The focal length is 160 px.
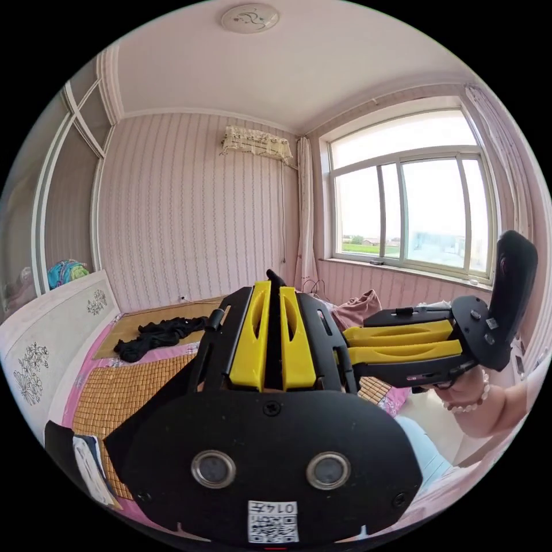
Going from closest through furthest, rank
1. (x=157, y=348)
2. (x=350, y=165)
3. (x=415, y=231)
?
1. (x=157, y=348)
2. (x=415, y=231)
3. (x=350, y=165)

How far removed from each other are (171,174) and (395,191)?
114.35 inches

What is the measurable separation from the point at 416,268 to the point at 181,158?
3.368 meters

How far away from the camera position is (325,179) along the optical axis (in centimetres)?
231.6

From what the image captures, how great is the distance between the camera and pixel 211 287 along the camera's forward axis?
2168 millimetres

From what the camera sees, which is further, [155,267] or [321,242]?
[321,242]

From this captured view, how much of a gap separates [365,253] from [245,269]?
5.918 ft

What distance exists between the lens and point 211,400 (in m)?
0.047

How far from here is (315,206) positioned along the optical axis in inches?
99.35

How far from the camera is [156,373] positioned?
2.473 ft

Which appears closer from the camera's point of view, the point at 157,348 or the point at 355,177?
the point at 157,348

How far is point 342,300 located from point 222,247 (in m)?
1.965

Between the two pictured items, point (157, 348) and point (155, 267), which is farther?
point (155, 267)

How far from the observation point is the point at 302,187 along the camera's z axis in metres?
2.472

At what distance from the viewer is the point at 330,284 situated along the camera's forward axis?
8.638 ft

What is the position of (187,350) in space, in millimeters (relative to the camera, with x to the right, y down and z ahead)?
(-679, 515, 1036)

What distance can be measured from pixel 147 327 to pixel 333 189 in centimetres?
309.1

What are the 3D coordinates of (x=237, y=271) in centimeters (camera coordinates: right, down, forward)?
(-58.9, -14.9, 232.2)

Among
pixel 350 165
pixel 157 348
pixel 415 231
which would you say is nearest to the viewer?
pixel 157 348

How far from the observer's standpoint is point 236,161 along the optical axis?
199.2 cm

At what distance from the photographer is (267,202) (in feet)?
7.781

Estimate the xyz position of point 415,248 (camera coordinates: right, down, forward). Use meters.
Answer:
(1.651, -0.392, 1.513)

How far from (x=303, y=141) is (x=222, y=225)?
2.063 meters
